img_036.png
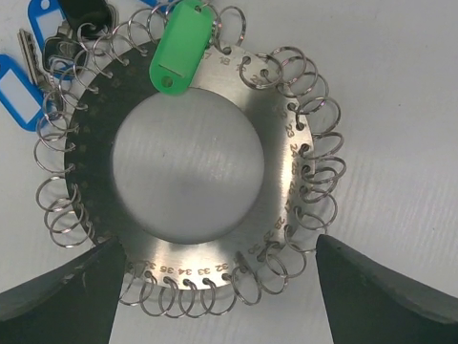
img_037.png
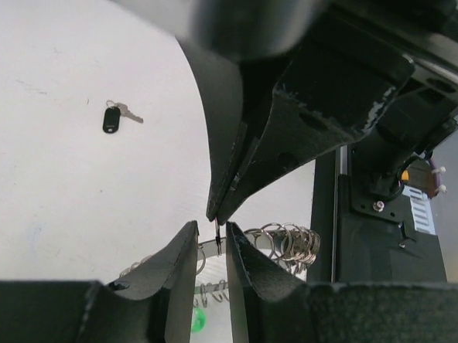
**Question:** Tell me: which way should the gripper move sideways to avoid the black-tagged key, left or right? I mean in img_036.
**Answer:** right

